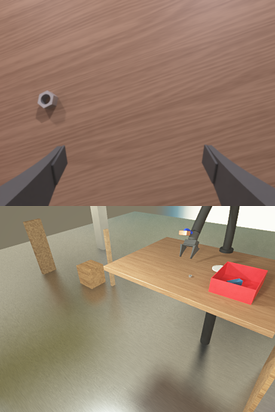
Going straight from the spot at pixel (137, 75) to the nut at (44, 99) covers 0.100 m.
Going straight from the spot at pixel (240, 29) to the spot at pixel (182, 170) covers 0.143 m.
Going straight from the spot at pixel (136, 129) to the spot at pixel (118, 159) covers 0.031 m.
